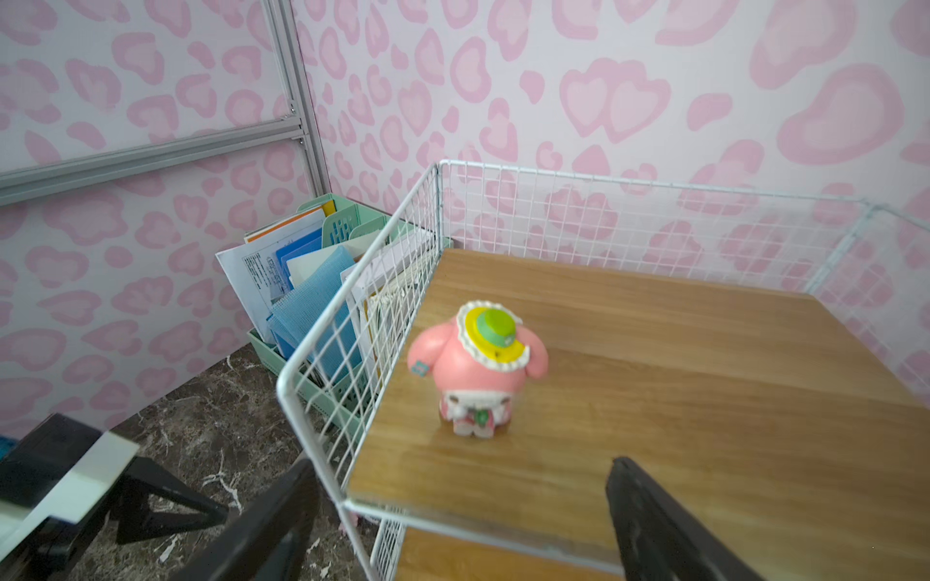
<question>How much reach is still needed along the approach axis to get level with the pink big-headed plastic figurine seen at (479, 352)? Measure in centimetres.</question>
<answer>3.7 cm</answer>
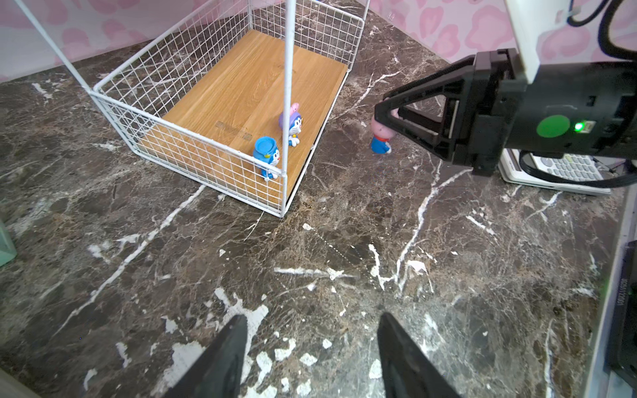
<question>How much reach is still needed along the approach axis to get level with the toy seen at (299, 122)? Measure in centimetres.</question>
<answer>21.6 cm</answer>
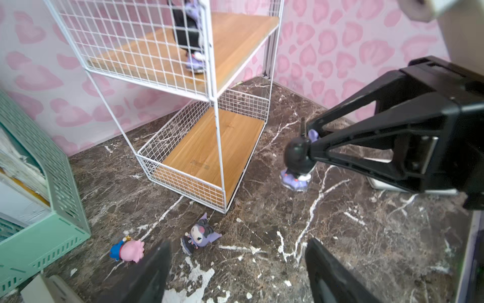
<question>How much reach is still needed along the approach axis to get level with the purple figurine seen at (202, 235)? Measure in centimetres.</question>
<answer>13.4 cm</answer>
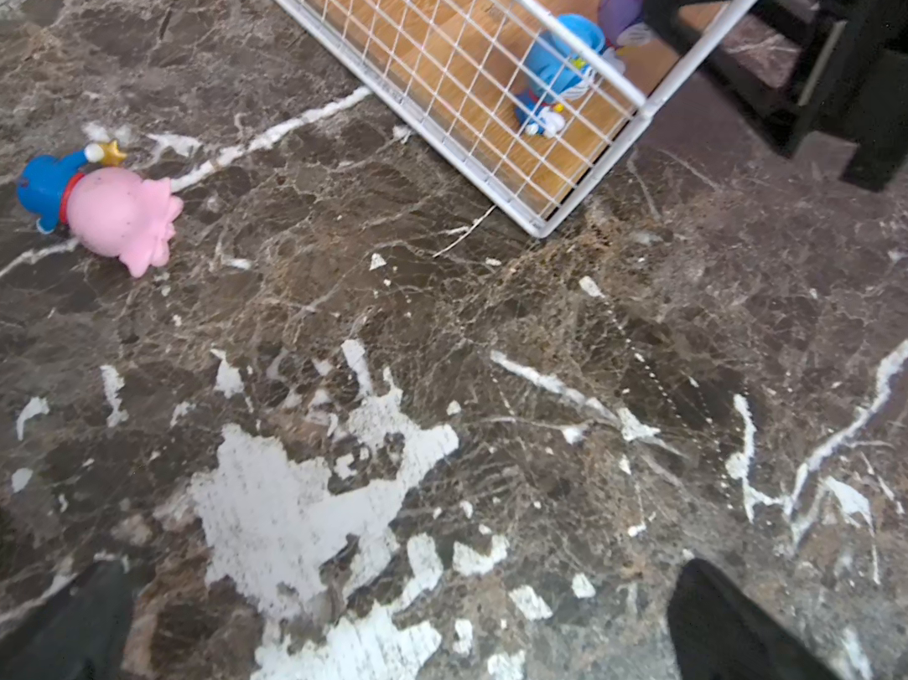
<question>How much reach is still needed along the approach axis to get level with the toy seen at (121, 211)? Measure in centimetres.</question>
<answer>11.5 cm</answer>
